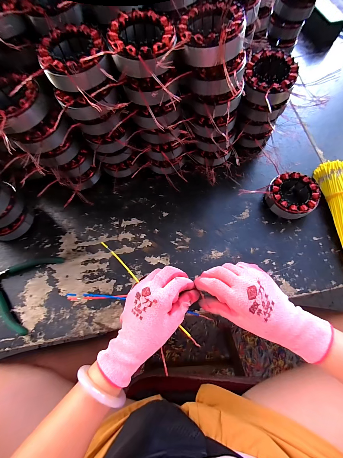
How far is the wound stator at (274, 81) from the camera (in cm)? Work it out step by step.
Endpoints: (271, 48), (271, 106)
Actual span ≈ 9.7 cm
Span in pixels = 106 − 48 = 58 px
Focal length ≈ 200 px
Depth = focal length × actual span / span in pixels = 200 × 9.7 / 58 = 33.4 cm
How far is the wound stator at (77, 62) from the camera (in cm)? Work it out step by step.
Endpoints: (38, 58), (108, 58)
Actual span ≈ 9.4 cm
Span in pixels = 108 − 38 = 70 px
Depth = focal length × actual span / span in pixels = 200 × 9.4 / 70 = 26.9 cm
